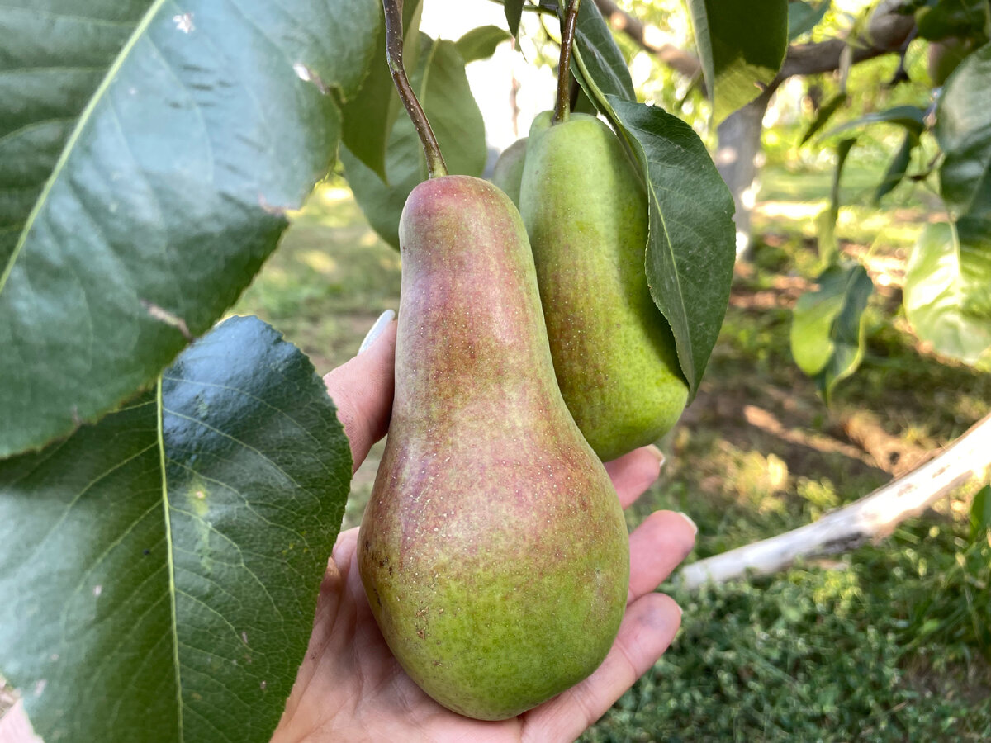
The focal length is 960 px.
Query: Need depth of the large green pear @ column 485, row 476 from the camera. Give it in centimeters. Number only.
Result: 25.4
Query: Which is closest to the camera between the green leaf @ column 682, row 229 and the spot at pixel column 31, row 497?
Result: spot at pixel column 31, row 497
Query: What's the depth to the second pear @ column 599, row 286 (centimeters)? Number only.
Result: 28.8
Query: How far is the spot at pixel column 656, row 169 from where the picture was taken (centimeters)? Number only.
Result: 27.5
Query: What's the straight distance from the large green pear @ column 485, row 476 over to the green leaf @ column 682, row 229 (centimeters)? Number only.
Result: 9.3
